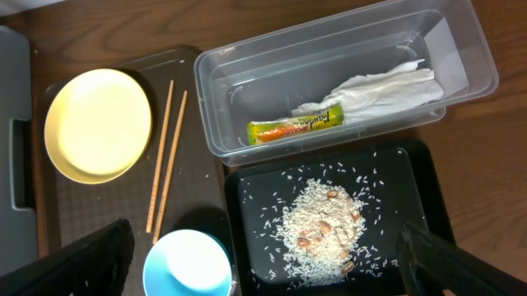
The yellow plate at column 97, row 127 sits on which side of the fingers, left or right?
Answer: left
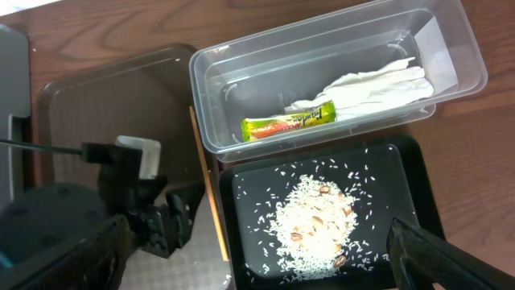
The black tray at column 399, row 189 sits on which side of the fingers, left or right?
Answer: right
